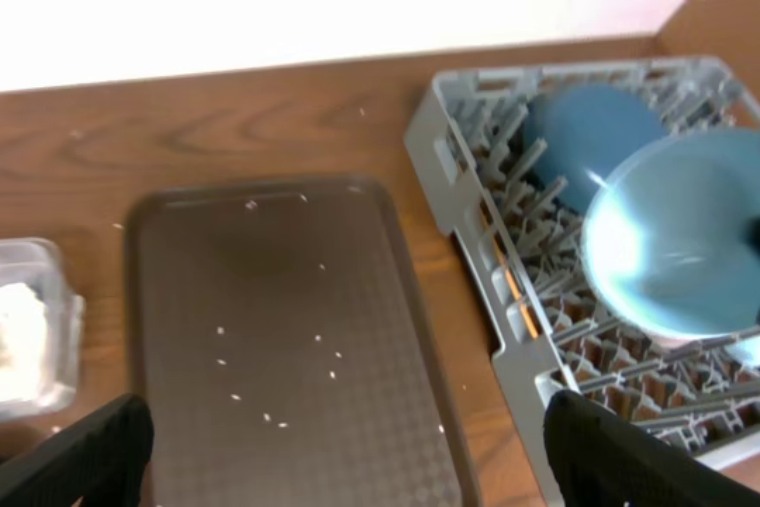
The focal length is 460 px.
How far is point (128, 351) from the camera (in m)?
0.430
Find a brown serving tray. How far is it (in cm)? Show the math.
Position in the image: (285, 366)
Endpoints: (131, 361), (430, 339)
Apparent size = sqrt((430 - 131)^2 + (361 - 339)^2) = 300 px
Actual size ≈ 30.0 cm
Depth = focal length * actual size / apparent size = 460 * 30.0 / 300 = 46.0 cm
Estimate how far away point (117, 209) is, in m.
0.493
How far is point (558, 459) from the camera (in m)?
0.091
